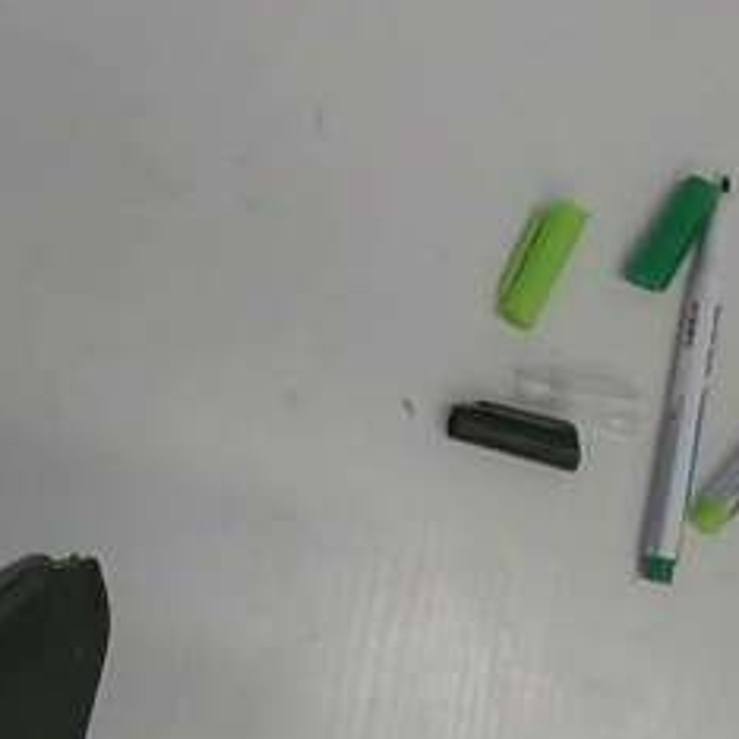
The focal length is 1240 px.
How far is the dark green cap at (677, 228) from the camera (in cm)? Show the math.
True size ≈ 4.2 cm
Opposite edges: (641, 285), (708, 181)
Size in the image = √((708 - 641)² + (285 - 181)²) = 124 px
Distance from the camera = focal length · true size / size in the image = 1240 · 4.2 / 124 = 42.0 cm
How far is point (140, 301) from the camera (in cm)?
35.6
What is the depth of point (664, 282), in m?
0.393
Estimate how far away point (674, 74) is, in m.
0.408
